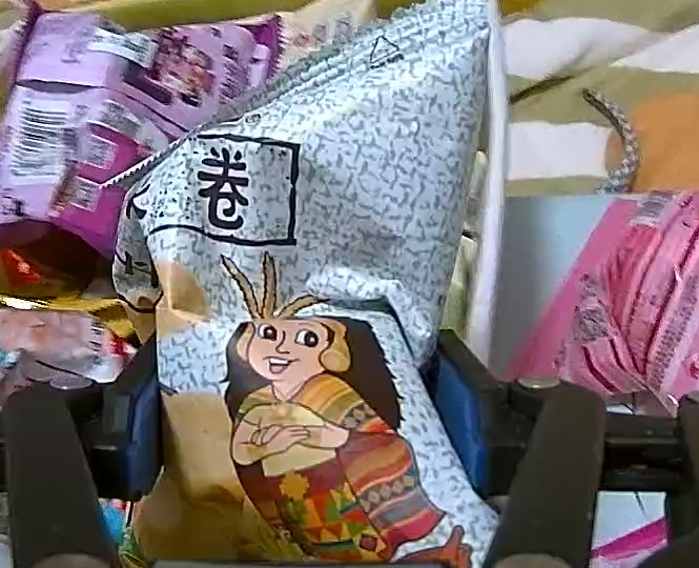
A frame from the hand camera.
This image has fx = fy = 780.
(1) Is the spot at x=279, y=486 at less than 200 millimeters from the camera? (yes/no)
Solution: yes
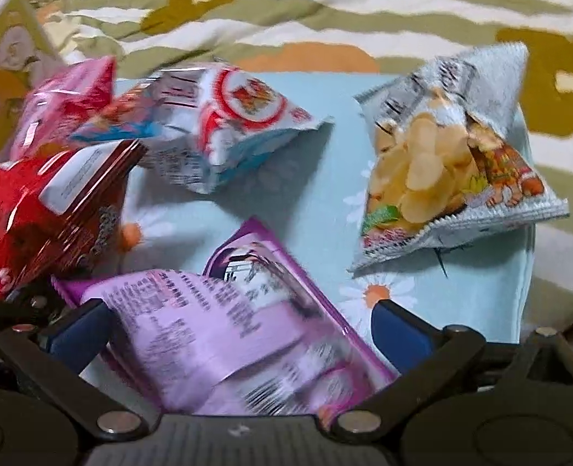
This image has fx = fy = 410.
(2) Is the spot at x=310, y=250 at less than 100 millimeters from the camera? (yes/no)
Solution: no
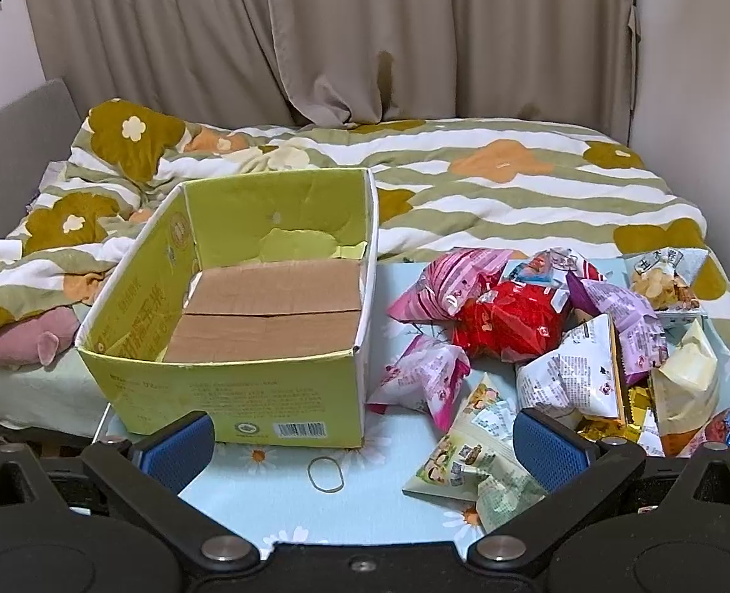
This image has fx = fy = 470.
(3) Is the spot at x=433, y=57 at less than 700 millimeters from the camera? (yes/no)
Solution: no
